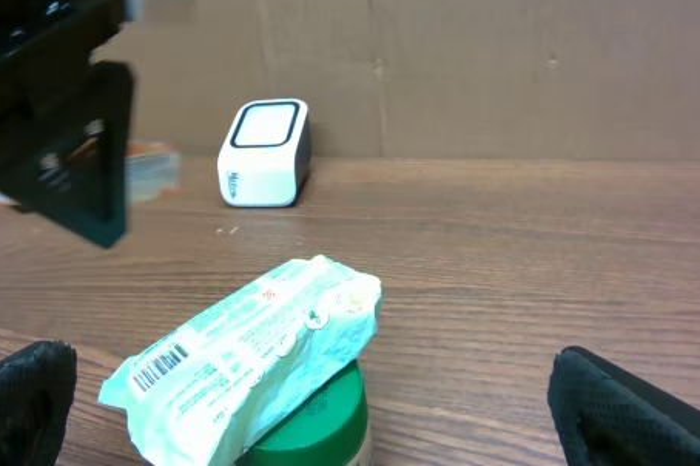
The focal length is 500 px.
lateral move to align with the teal-and-white packet - 36 mm to the left
remaining stroke from the jaw tips to the teal-and-white packet - 60 mm
the teal-and-white packet offset above or below gripper aim (wrist camera) - 68 mm down
